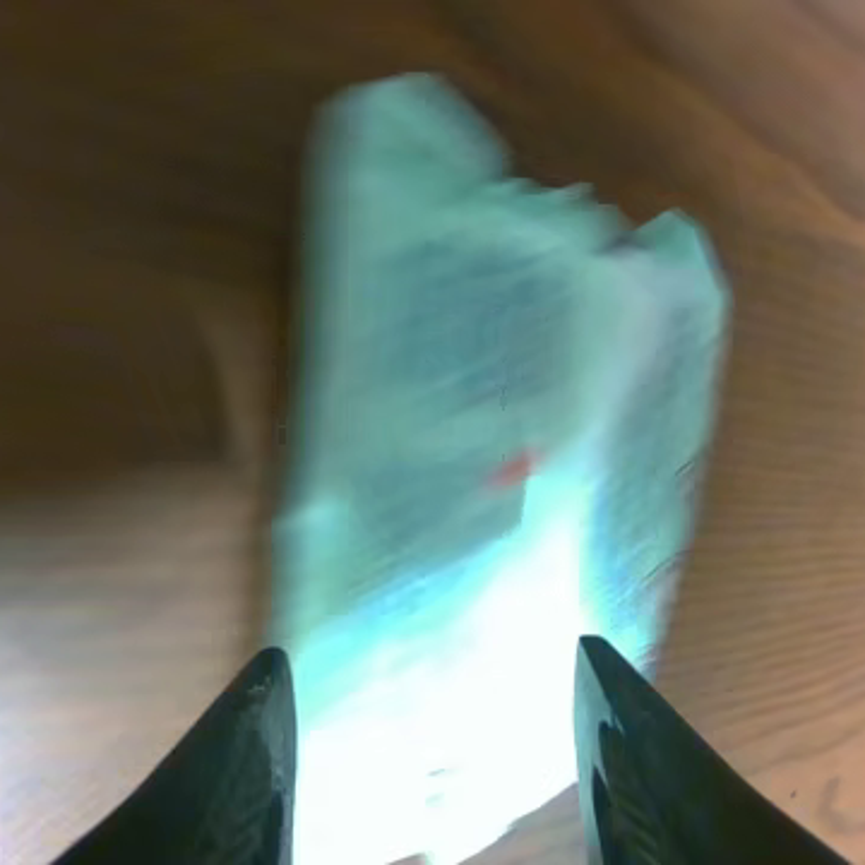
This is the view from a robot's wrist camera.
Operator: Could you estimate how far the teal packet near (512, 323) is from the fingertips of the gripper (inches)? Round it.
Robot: roughly 3 inches
